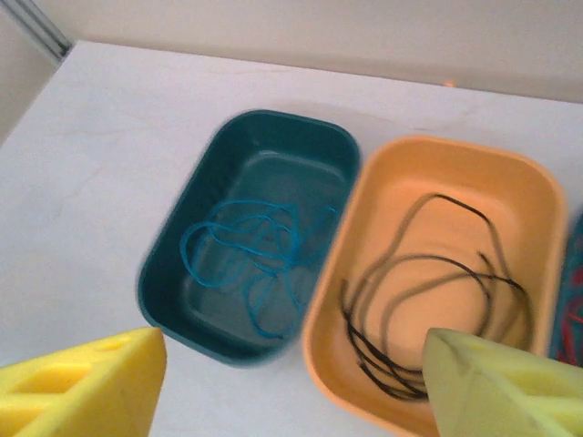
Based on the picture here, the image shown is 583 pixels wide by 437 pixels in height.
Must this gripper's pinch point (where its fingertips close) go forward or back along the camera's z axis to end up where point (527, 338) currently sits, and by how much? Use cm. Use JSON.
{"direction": "forward", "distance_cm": 16.7}

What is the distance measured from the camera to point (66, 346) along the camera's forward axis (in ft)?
1.296

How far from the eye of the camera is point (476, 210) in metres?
0.349

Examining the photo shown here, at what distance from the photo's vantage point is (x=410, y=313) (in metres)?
0.330

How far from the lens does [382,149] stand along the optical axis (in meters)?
0.334

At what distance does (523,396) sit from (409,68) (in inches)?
17.51

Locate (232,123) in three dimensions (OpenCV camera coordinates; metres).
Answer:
(-0.061, -0.102, 0.385)

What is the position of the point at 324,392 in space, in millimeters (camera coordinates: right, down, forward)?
(26, 129, 264)

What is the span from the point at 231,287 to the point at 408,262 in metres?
0.182

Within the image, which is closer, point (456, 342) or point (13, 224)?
point (456, 342)

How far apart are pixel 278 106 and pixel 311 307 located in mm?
280

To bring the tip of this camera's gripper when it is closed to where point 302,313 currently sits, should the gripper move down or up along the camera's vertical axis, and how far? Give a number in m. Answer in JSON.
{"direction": "down", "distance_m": 0.044}

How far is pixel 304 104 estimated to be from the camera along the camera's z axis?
0.456 meters

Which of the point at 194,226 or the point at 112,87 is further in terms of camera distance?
the point at 112,87

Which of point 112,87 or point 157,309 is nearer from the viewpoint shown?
point 157,309

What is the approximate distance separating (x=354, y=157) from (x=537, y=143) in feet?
0.654

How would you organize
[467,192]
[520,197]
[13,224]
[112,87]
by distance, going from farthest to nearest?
[112,87] → [13,224] → [467,192] → [520,197]

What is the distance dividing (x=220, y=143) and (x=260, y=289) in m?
0.162

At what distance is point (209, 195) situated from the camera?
0.396 meters

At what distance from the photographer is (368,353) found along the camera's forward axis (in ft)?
1.059

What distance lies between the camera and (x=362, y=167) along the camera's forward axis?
331 mm

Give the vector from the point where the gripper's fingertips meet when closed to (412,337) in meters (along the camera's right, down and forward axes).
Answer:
(0.109, 0.074, 0.227)

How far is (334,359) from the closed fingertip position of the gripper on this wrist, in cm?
25.2

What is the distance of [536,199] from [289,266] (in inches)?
9.17

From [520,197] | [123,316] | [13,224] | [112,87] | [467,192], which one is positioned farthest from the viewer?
[112,87]

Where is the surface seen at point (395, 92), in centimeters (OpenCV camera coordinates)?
(12.9, -15.3, 43.3)

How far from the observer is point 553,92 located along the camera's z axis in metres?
0.393
